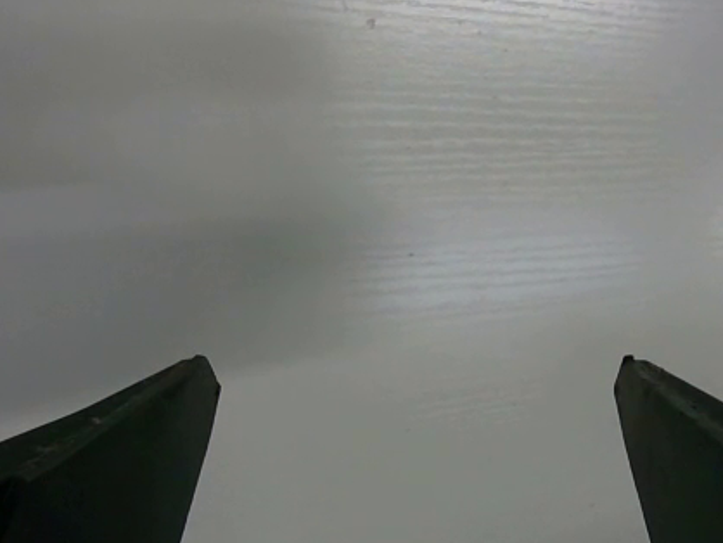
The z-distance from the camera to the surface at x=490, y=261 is 23.1 cm.
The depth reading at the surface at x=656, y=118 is 22.2 cm.
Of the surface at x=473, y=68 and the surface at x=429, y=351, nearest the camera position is the surface at x=473, y=68.
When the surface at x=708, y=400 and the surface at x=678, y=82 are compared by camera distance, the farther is the surface at x=678, y=82.
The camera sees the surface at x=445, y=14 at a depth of 19.4 cm.
